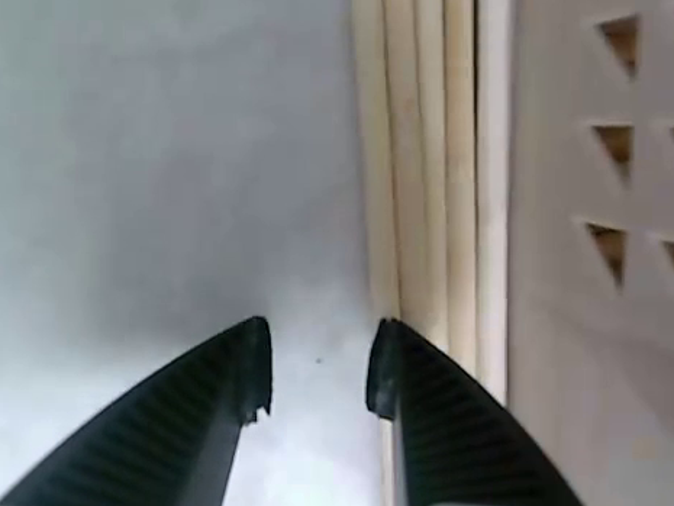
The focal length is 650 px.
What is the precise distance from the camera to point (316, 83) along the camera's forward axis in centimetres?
13.2

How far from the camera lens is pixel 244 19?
0.124m

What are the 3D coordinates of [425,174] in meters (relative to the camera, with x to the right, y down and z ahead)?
(0.019, -0.017, 0.141)

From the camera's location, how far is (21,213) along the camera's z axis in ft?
0.387

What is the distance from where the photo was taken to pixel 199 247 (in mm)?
132

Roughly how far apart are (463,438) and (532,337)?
5.8 cm

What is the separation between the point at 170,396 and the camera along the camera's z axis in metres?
0.106

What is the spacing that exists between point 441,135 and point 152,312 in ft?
0.231

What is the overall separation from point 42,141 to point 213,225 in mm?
36

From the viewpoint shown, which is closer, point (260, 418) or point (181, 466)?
point (181, 466)

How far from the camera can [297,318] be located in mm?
143

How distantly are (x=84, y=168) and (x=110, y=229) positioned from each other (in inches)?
0.50

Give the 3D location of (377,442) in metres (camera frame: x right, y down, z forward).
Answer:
(0.009, 0.044, 0.156)

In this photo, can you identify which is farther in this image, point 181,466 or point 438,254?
point 438,254

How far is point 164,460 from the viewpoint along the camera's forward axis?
9.3 centimetres

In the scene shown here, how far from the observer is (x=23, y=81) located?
11.3cm
